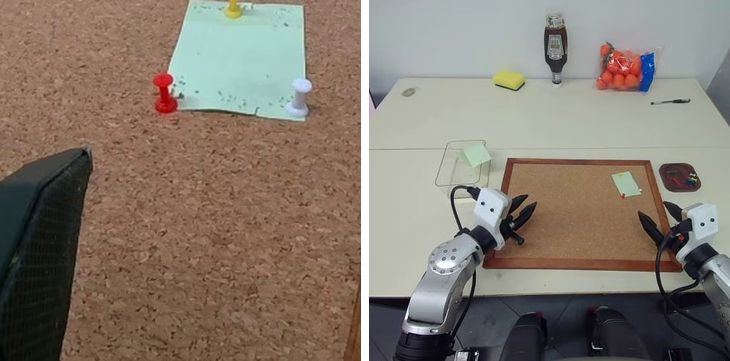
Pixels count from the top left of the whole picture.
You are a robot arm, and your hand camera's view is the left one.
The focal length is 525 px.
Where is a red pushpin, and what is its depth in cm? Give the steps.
Location: (166, 93)
Edge pixels: (163, 73), (167, 112)
Size in the image = √((167 - 163)² + (112 - 73)²) = 39 px
Actual size ≈ 1.4 cm
Depth = focal length · actual size / size in the image = 525 · 1.4 / 39 = 18.8 cm
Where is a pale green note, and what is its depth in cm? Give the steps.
Location: (241, 57)
Edge pixels: (175, 45), (306, 58)
Size in the image = √((306 - 175)² + (58 - 45)²) = 132 px
Actual size ≈ 5.1 cm
Depth = focal length · actual size / size in the image = 525 · 5.1 / 132 = 20.3 cm
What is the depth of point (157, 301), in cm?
12.7
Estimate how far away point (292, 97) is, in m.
0.18
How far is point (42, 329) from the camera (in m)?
0.07
